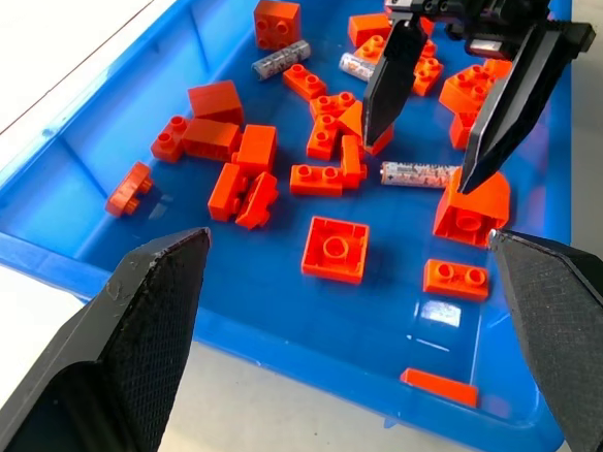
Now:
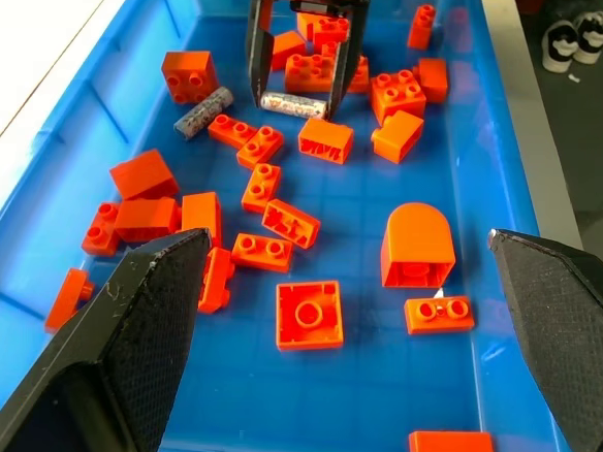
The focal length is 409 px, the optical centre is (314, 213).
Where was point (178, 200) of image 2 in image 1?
[241, 127]
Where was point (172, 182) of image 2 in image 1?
[240, 111]
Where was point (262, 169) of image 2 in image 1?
[325, 119]
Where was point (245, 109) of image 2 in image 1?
[319, 65]
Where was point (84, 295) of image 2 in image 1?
[142, 188]
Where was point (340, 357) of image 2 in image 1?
[356, 290]
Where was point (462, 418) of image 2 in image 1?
[454, 370]
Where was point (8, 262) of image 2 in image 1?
[93, 137]
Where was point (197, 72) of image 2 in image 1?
[285, 21]
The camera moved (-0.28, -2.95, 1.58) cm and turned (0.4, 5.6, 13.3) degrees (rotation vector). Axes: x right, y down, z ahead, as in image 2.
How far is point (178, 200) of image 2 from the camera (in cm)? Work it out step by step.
In image 1: (241, 127)
Lens distortion: small
With the camera's turn undone = (241, 127) rotated by (-0.4, -5.6, -13.3) degrees = (181, 152)
Shift in y = 152 - 200 = -48 px
Pixels from centre = 152 - 213 = -61 px
Depth = (focal length · move down - pixels from centre · move ahead) / shift = (409 · (-2.95) - (-61) · 1.58) / (-48) = (-1206.55 - (-96.38)) / (-48) = -1110.17 / (-48) = 23.1 cm
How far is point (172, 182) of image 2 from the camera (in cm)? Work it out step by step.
In image 1: (240, 111)
Lens distortion: small
With the camera's turn undone = (240, 111) rotated by (-0.4, -5.6, -13.3) degrees = (176, 136)
Shift in y = 136 - 182 = -46 px
Pixels from centre = 136 - 213 = -77 px
Depth = (focal length · move down - pixels from centre · move ahead) / shift = (409 · (-2.95) - (-77) · 1.58) / (-46) = (-1206.55 - (-121.66)) / (-46) = -1084.89 / (-46) = 23.6 cm
